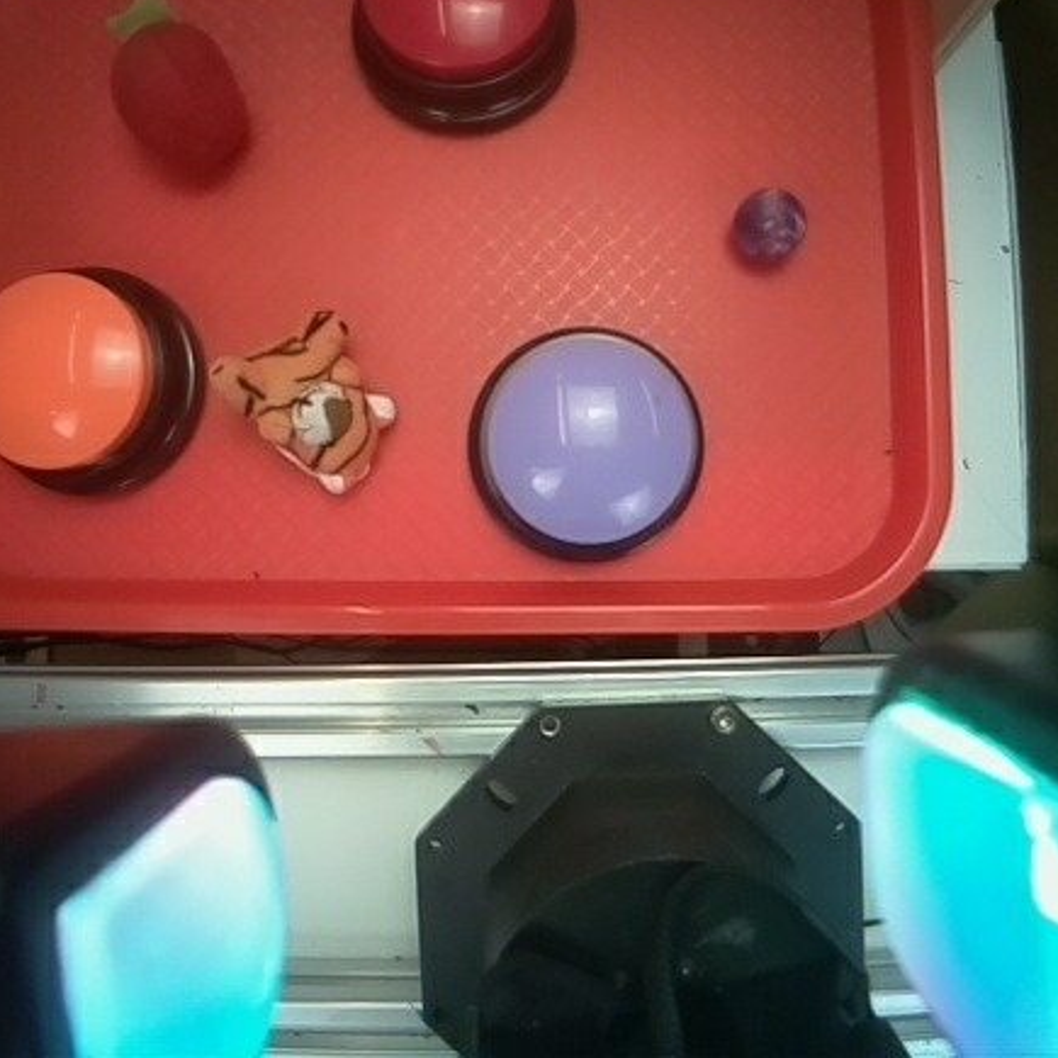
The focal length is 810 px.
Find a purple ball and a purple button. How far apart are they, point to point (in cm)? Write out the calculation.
Purple ball: pixel (769, 227), depth ≈ 29.4 cm
Purple button: pixel (584, 441), depth ≈ 28.2 cm
Gap in the image plane ≈ 10.5 cm
Depth gap = 29.4 − 28.2 = 1.2 cm
Distance = √(gap in the image plane² + depth gap²) = √(10.5² + 1.2²) = 10.6 cm
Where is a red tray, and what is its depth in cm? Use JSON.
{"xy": [905, 256], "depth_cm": 31.2}
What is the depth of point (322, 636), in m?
0.30
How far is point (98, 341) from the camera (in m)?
0.28
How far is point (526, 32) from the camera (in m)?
0.29
